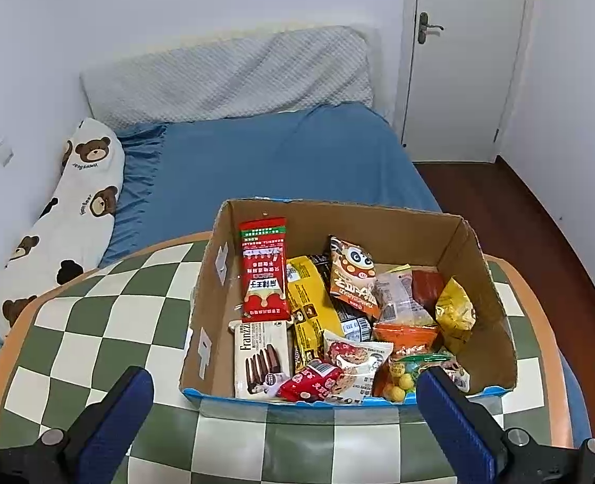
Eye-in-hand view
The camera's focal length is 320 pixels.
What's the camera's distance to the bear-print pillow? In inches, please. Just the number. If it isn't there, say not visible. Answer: 37.2
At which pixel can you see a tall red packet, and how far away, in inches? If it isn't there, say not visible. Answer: (262, 269), 15.7 in
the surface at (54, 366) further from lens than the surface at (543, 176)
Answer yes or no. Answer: no
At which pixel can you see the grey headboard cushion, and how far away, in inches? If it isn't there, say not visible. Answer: (228, 74), 55.3 in
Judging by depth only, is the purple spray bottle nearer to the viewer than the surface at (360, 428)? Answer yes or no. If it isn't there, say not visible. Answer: not visible
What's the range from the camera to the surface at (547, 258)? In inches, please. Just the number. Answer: 57.0
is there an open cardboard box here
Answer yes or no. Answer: yes
